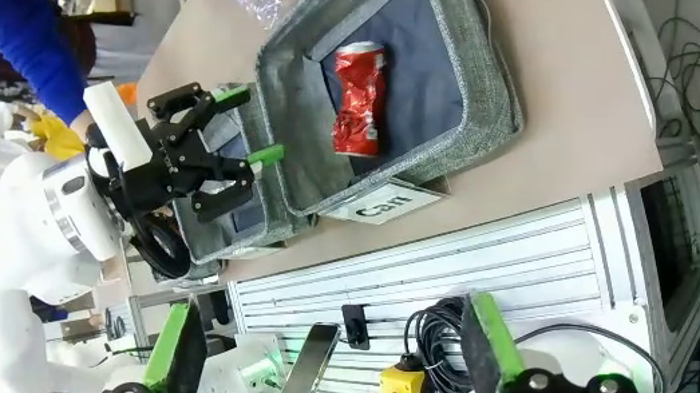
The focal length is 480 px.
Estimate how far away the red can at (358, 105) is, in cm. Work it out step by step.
True span ≈ 12.1 cm
Edge pixels: (357, 155), (361, 43)
Span in the image = sqrt((361 - 357)^2 + (155 - 43)^2) = 112 px
Depth = focal length * true span / span in the image = 480 * 12.1 / 112 = 51.9 cm
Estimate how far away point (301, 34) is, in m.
0.574
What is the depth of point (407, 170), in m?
0.416
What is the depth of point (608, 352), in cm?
45.8
